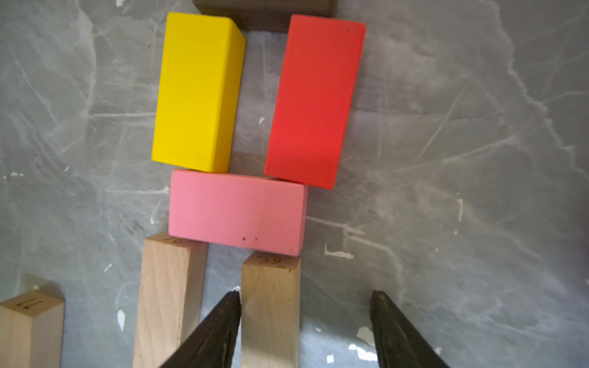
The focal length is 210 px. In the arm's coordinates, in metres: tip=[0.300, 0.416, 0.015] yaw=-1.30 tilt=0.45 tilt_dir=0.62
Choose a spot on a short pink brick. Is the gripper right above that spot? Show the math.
Short pink brick: pixel (232, 210)
Going straight down, the gripper lands at: (301, 303)
Error right in the picture ≈ -0.028 m
Error up in the picture ≈ 0.041 m
Picture right, in the arm's axes = (cos(yaw), sin(yaw)) = (cos(-1.30), sin(-1.30)) = (0.267, -0.964)
Picture up, in the arm's axes = (-sin(yaw), cos(yaw)) = (0.964, 0.267)
Move = error right × picture right + error up × picture up = -0.028 × (0.267, -0.964) + 0.041 × (0.964, 0.267) = (0.032, 0.038) m
New position = tip + move = (0.300, 0.416) + (0.032, 0.038) = (0.332, 0.454) m
Length of the move = √(0.032² + 0.038²) = 0.050 m
Lined up (within 0.02 m)? 0.050 ≥ 0.02, so no
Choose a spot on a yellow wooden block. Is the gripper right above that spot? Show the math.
Yellow wooden block: pixel (205, 41)
Going straight down, the gripper lands at: (301, 303)
Error right in the picture ≈ -0.037 m
Error up in the picture ≈ 0.105 m
Picture right, in the arm's axes = (cos(yaw), sin(yaw)) = (cos(-1.30), sin(-1.30)) = (0.267, -0.964)
Picture up, in the arm's axes = (-sin(yaw), cos(yaw)) = (0.964, 0.267)
Move = error right × picture right + error up × picture up = -0.037 × (0.267, -0.964) + 0.105 × (0.964, 0.267) = (0.091, 0.064) m
New position = tip + move = (0.300, 0.416) + (0.091, 0.064) = (0.391, 0.480) m
Length of the move = √(0.091² + 0.064²) = 0.111 m
Lined up (within 0.02 m)? 0.111 ≥ 0.02, so no
